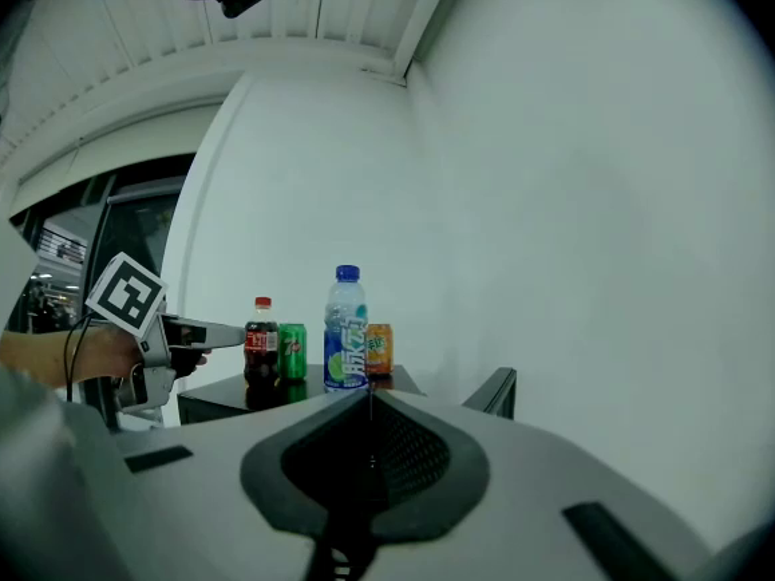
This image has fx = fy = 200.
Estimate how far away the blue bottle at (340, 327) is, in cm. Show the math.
Physical span ~ 6.3 cm
Edges: (324, 327), (366, 327)
Span in the image = 366 - 324 = 42 px
Depth = focal length * physical span / span in the image = 200 * 6.3 / 42 = 30.0 cm
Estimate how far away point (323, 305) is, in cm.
65.5
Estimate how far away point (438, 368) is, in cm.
70.9
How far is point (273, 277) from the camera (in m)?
0.633
